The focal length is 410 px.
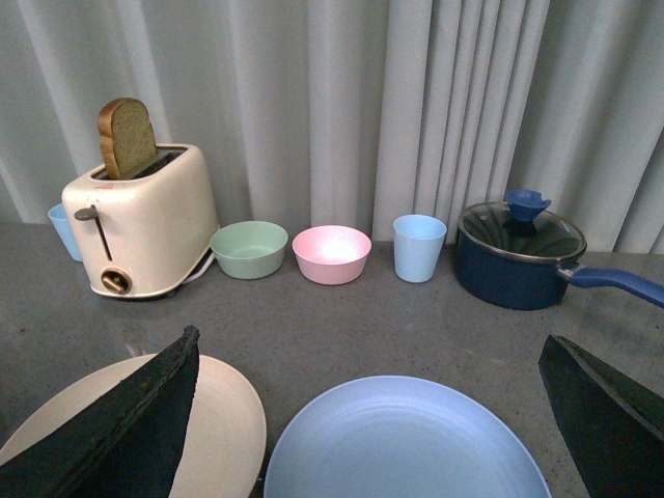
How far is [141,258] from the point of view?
525 millimetres

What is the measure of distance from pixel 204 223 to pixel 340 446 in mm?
416

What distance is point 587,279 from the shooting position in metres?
0.504

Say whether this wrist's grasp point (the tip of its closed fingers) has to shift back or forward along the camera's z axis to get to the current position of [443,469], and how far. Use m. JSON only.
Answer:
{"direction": "forward", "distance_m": 0.261}

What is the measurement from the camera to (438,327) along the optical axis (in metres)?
0.535

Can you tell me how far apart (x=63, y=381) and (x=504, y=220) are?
601 millimetres

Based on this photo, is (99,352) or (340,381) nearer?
(340,381)

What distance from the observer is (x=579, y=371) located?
8.5cm

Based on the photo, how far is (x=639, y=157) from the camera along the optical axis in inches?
24.21

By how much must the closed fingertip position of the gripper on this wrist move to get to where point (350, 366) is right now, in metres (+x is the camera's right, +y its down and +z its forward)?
(0.013, 0.107, 0.373)

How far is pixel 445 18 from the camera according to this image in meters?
0.530

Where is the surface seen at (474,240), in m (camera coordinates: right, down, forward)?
(0.192, -0.019, 0.558)

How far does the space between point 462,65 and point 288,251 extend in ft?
1.250

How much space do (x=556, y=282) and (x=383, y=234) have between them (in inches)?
11.39

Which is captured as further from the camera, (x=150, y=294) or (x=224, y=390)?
(x=150, y=294)

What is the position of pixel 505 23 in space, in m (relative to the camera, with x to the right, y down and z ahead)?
(0.225, -0.300, 0.532)

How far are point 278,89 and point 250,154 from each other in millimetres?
109

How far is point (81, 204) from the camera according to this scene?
49.1 cm

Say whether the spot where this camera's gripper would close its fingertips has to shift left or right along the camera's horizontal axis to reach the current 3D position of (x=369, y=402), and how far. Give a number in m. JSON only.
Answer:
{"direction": "right", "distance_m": 0.029}

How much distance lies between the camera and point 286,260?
67.0cm

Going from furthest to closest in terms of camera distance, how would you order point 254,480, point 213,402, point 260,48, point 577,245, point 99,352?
point 260,48
point 577,245
point 99,352
point 213,402
point 254,480

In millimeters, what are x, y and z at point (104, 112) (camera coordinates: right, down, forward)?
(-299, -186, 538)

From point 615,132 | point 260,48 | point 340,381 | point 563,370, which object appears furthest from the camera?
point 615,132

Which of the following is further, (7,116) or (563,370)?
(7,116)

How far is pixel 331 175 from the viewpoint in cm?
66.9

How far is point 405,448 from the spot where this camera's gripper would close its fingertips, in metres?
0.324

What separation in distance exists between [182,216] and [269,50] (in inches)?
10.62
